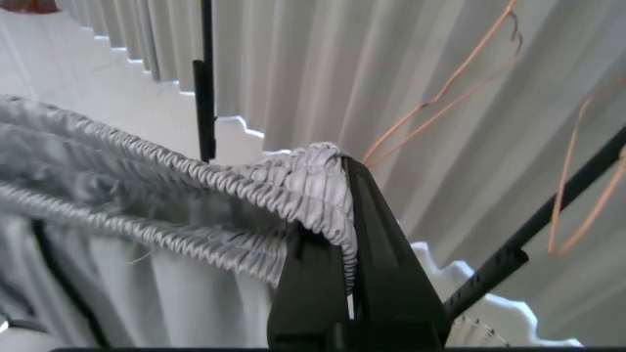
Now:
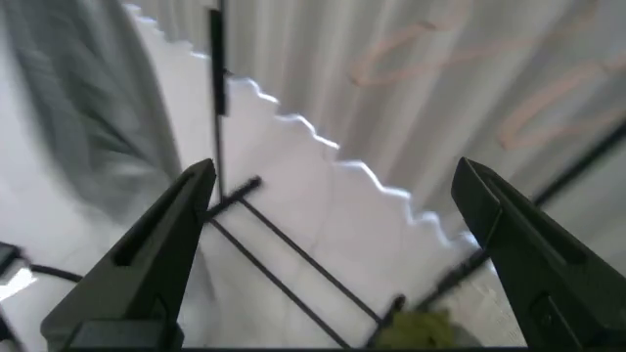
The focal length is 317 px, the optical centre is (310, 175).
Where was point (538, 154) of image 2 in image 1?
[517, 180]
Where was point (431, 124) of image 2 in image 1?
[414, 155]
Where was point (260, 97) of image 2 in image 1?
[247, 133]
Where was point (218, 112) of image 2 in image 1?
[207, 156]
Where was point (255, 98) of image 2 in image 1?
[242, 133]
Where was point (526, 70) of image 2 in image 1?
[499, 104]
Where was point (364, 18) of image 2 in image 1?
[344, 57]
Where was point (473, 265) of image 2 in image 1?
[463, 301]
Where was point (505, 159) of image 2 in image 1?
[487, 187]
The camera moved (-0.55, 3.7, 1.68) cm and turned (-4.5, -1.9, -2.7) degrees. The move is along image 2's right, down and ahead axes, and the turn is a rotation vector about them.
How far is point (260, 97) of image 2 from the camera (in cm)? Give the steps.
Match in image 1: (247, 133)
Lens distortion: small
Without the rotation = (247, 133) rotated by (4.5, 1.9, 2.7) degrees = (260, 105)
Disparity in y = 105 - 97 = 8 px, too small to triangulate
Depth ≈ 172.9 cm
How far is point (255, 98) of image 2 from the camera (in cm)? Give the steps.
Match in image 1: (242, 133)
Lens distortion: small
Without the rotation = (242, 133) rotated by (4.5, 1.9, 2.7) degrees = (255, 105)
Disparity in y = 105 - 98 = 7 px, too small to triangulate
Depth ≈ 171.7 cm
